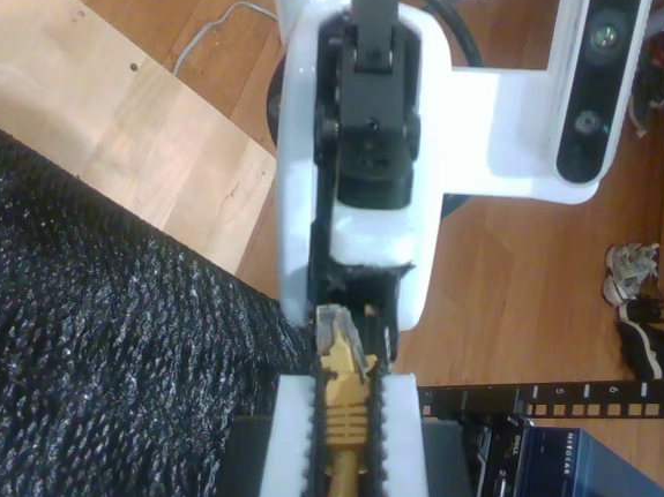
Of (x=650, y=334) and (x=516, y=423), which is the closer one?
(x=516, y=423)

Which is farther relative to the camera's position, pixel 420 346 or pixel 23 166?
pixel 420 346

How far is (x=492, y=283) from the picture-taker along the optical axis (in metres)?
2.60

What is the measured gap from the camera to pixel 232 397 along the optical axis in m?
0.58

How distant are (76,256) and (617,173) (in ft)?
11.11

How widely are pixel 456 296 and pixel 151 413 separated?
1989 mm

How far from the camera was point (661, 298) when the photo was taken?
11.371 ft

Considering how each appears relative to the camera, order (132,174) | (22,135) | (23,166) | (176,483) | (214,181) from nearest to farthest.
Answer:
(23,166)
(176,483)
(22,135)
(132,174)
(214,181)

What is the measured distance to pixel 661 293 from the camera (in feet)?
11.37

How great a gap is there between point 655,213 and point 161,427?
154.36 inches

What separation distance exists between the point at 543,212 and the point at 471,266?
595 mm

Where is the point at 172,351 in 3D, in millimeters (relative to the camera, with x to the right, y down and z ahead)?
(-124, 80, 553)

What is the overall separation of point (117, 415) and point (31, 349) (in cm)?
7.8

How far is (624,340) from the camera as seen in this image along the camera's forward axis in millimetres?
3263

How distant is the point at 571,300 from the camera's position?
2981 mm

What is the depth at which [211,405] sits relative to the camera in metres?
0.57

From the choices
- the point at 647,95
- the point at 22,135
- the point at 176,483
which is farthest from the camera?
the point at 647,95

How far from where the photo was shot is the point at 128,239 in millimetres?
540

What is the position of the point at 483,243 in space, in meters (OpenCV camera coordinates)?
(0.561, -0.017, 2.591)

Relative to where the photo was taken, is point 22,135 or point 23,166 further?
point 22,135

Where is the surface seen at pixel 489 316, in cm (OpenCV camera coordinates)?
(57.4, 24.9, 255.9)

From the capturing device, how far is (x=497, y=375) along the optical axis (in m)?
2.54

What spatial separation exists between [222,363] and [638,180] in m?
3.51
